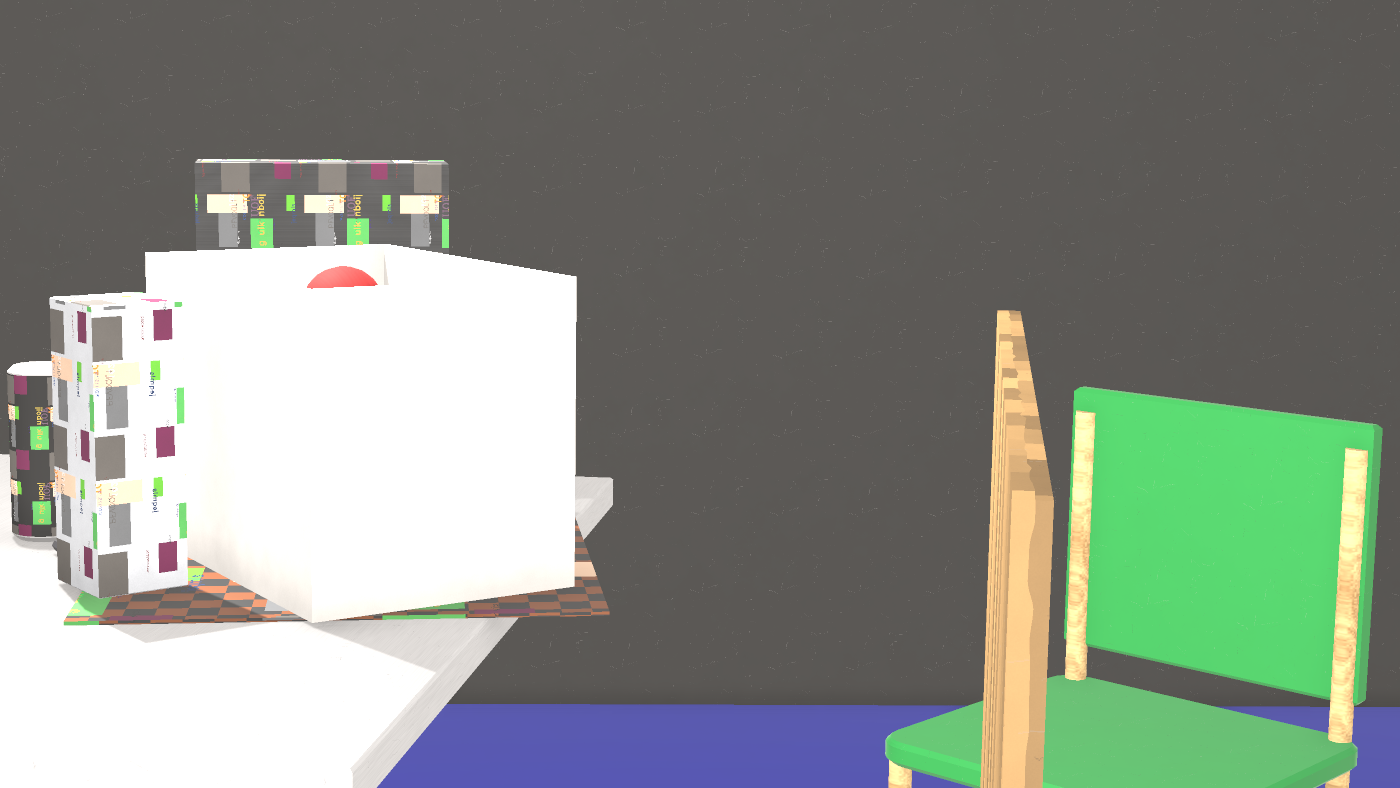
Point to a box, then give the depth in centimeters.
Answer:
[119, 442], 148.1 centimeters

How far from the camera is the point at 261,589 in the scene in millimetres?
1500

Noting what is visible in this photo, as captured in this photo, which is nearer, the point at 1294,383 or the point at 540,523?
the point at 540,523

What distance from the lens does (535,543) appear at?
151.9 centimetres

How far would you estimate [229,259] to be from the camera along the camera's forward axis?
1.678 m

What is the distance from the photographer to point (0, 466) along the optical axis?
1973 millimetres

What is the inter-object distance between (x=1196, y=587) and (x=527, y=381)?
59.04 inches

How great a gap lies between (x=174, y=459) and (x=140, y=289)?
277.5 cm

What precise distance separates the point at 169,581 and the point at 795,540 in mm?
2845

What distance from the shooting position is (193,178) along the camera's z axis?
4152 mm

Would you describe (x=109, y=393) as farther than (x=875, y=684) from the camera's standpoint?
No

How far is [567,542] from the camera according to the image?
1534 mm

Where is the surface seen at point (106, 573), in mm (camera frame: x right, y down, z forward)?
(-405, 123, 1487)

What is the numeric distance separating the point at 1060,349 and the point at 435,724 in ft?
4.644

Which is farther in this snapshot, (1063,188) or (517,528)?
(1063,188)

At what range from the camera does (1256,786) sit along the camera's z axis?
2.478 metres

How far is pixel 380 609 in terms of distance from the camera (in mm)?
1458

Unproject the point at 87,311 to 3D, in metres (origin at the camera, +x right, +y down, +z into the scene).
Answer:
(-0.411, -0.055, 1.461)
